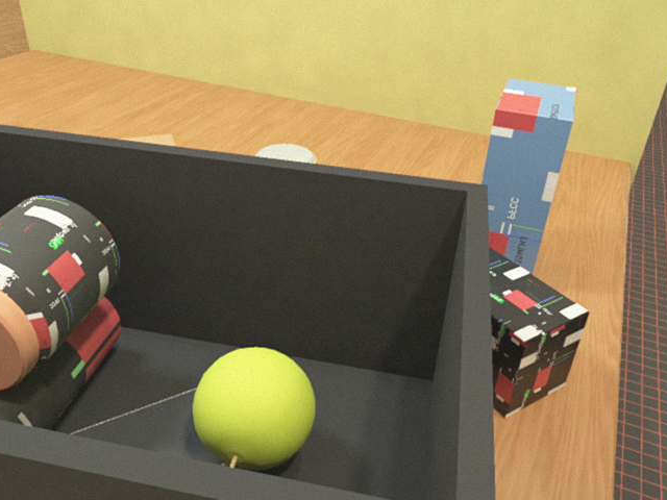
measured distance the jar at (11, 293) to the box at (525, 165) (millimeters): 410
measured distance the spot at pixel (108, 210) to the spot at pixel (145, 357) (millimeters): 121
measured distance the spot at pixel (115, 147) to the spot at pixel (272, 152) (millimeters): 136
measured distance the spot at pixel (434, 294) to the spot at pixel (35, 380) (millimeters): 271
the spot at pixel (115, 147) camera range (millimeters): 428
